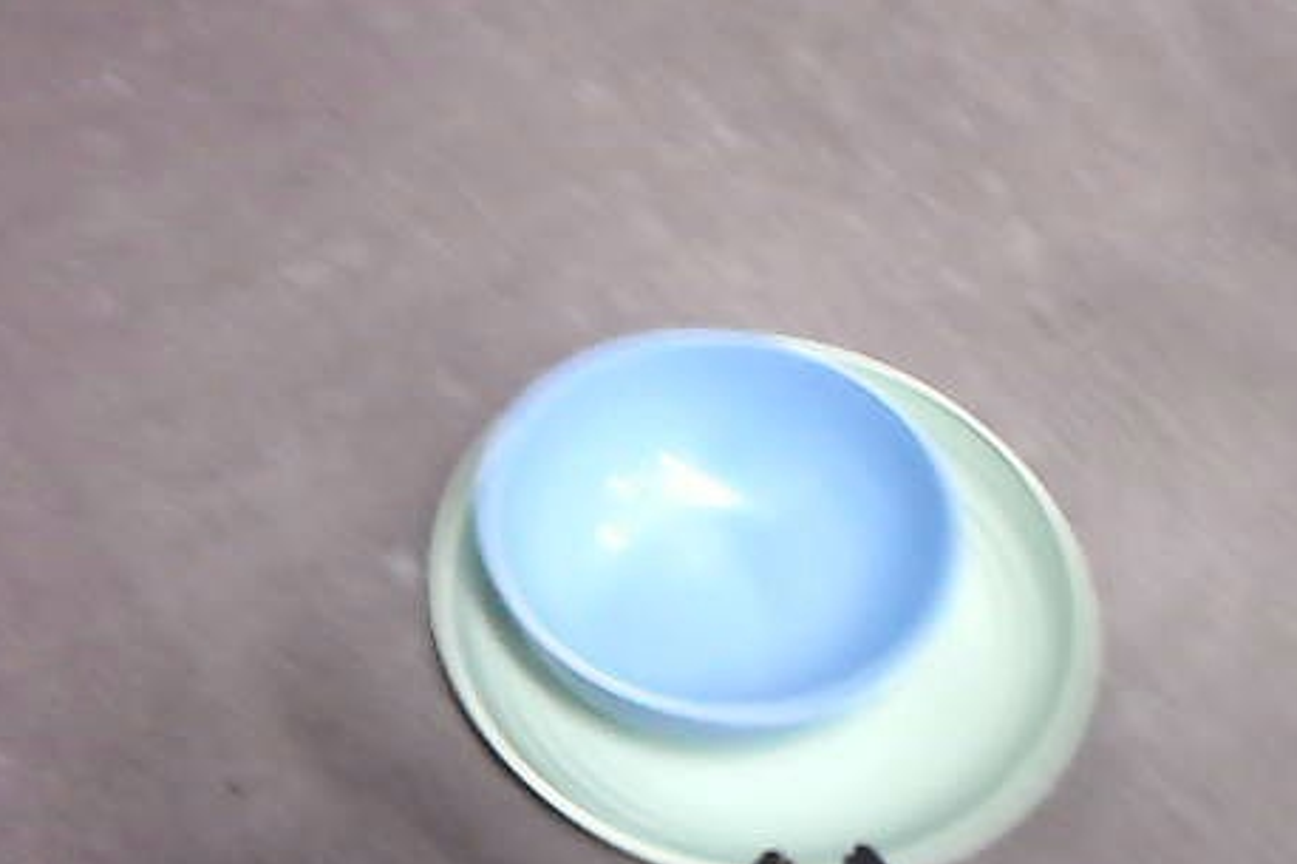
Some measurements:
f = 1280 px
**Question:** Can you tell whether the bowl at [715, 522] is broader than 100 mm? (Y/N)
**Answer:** Y.

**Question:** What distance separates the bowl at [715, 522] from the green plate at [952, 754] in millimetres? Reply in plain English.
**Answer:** distance from the bowl at [715, 522] to the green plate at [952, 754] is roughly 108 mm

